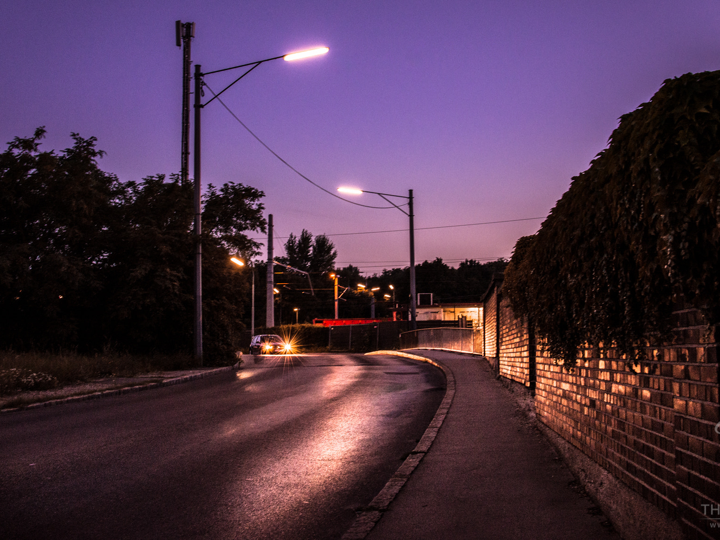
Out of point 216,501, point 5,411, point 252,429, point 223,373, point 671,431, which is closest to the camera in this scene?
point 671,431

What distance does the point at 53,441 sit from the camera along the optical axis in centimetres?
785

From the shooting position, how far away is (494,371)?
53.7ft

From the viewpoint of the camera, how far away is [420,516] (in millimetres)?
4645

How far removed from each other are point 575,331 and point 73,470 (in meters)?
5.33

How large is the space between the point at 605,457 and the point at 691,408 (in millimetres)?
1795

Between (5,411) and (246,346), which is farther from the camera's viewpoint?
(246,346)

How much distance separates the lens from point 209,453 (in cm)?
716

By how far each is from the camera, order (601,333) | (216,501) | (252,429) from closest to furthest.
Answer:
(601,333)
(216,501)
(252,429)

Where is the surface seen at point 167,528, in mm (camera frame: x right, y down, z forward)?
(-1487, 1989, 4547)

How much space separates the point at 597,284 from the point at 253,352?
42640 mm

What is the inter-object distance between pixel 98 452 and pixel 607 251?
6.25 metres

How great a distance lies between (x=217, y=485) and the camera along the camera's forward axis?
573 centimetres

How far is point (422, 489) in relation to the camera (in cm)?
538

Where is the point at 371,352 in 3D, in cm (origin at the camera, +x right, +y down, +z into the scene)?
(83, 602, 4339)

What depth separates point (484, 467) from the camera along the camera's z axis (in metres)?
6.08

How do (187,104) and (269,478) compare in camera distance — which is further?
(187,104)

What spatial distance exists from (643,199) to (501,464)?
12.2 feet

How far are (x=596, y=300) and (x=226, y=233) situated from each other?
2130cm

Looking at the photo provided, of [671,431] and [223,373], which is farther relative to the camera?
[223,373]

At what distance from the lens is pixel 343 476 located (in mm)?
6174

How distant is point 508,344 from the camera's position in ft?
43.2

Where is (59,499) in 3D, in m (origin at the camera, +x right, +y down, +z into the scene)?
(-2.68, 2.05, 5.24)
